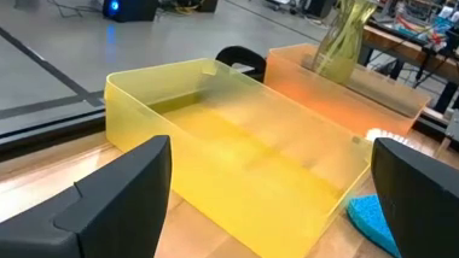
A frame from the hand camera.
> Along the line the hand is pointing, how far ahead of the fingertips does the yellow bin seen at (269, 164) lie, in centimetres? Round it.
The remaining forward travel before the fingers are even with the yellow bin seen at (269, 164) is 31 cm.
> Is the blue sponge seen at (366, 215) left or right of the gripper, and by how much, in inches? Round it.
The left/right gap between the gripper fingers and the blue sponge seen at (366, 215) measures 4 in to the right.
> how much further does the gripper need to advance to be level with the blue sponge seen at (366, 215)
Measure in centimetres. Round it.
The blue sponge seen at (366, 215) lies ahead of the gripper tips, along the gripper axis, by 23 cm.
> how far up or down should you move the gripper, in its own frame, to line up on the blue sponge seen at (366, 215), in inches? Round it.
The up/down move of the end effector in its own frame that lines it up with the blue sponge seen at (366, 215) is 8 in down.
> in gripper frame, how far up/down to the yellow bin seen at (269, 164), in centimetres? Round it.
The TCP, moving up or down in the tool frame to center on the yellow bin seen at (269, 164), needs to go 18 cm down.
